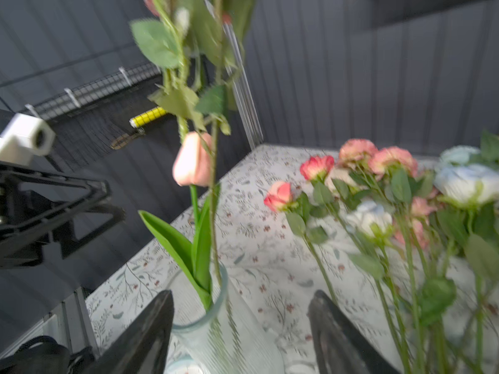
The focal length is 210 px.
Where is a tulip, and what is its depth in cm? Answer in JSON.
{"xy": [191, 169], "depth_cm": 16.3}
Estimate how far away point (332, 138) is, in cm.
67.7
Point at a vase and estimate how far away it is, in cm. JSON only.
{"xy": [223, 337], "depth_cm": 18.2}
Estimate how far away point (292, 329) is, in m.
0.315
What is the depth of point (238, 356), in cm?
20.2
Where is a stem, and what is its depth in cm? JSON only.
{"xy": [308, 243], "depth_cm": 41.5}
